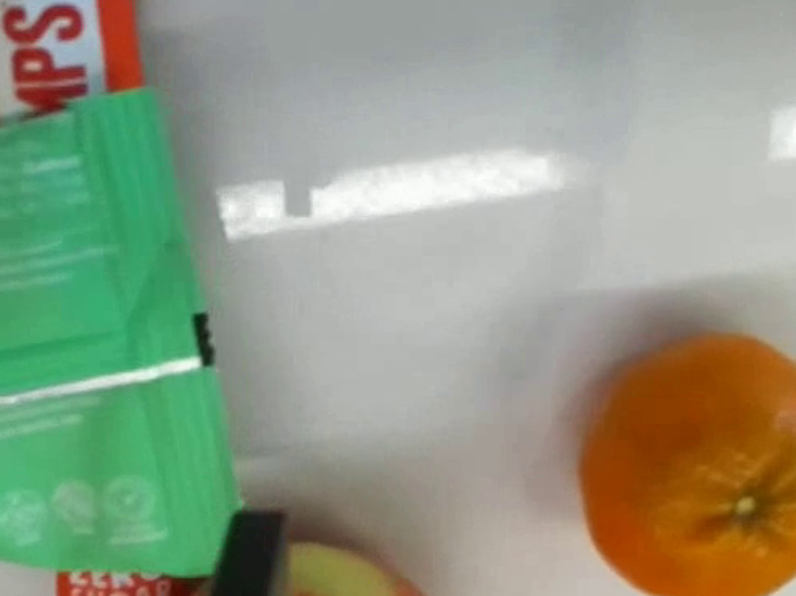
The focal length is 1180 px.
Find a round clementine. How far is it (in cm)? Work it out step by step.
Position in the image: (717, 447)
Endpoints: (653, 595), (776, 350)
Apparent span = √((776 - 653)² + (595 - 350)²) = 274 px
True span ≈ 5.3 cm
Depth = focal length · true span / apparent span = 1180 · 5.3 / 274 = 22.8 cm
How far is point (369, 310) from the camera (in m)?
0.241
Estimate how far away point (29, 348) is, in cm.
21.2
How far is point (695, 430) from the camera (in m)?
0.220
